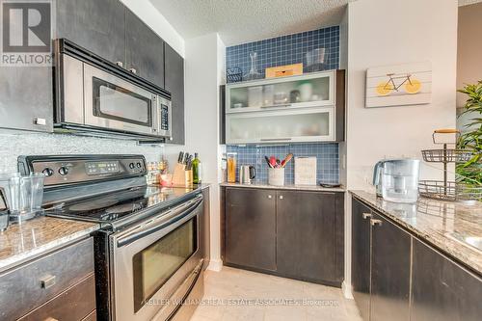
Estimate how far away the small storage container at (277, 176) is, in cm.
207.6
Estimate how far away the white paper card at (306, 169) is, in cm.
215.6
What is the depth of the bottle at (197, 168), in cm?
211.9
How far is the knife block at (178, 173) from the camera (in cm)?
198.0
